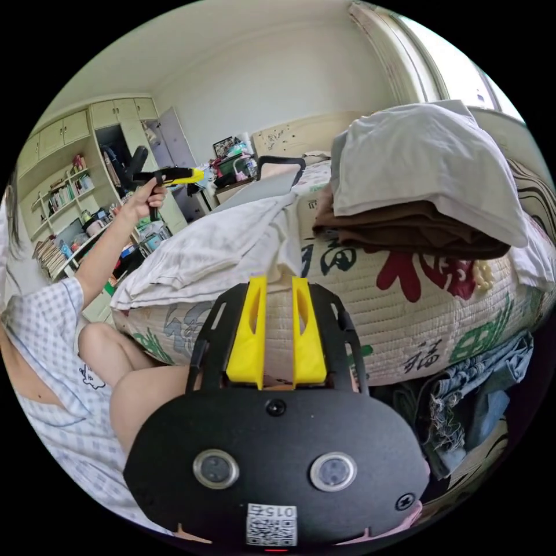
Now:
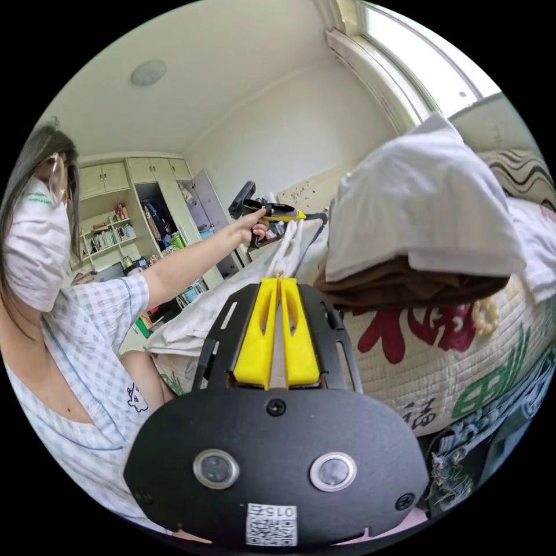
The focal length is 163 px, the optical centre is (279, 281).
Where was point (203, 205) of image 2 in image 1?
[168, 145]
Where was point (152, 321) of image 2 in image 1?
[116, 277]
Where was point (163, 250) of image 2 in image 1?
[122, 197]
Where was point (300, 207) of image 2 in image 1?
[276, 149]
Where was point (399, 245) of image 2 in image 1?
[435, 189]
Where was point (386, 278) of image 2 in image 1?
[408, 219]
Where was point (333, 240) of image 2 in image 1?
[346, 175]
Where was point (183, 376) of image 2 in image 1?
[162, 331]
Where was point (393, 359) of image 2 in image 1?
[411, 298]
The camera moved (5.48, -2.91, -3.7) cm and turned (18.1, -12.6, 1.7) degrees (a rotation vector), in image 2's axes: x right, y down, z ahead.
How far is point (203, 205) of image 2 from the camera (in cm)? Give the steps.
Same point in image 1: (168, 145)
Lens distortion: too large to triangulate
Estimated depth ≈ 275.3 cm
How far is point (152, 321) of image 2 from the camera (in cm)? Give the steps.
Same point in image 1: (116, 277)
Lens distortion: too large to triangulate
Estimated depth ≈ 192.3 cm
